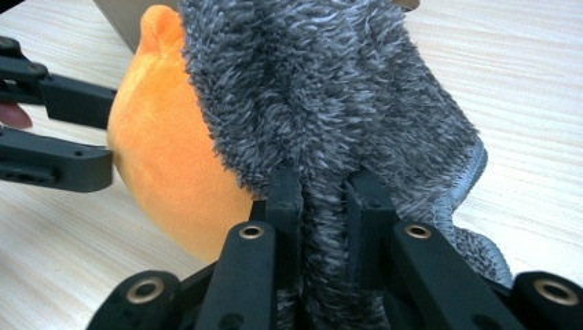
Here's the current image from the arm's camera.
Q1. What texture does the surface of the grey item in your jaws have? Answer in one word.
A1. Shaggy

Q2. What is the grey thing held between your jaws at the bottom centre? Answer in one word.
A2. Cloth

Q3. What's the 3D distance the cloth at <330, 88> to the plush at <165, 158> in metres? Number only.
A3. 0.066

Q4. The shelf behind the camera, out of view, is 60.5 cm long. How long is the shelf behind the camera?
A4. The shelf is 60.5 cm long.

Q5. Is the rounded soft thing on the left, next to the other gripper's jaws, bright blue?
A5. No, it's orange.

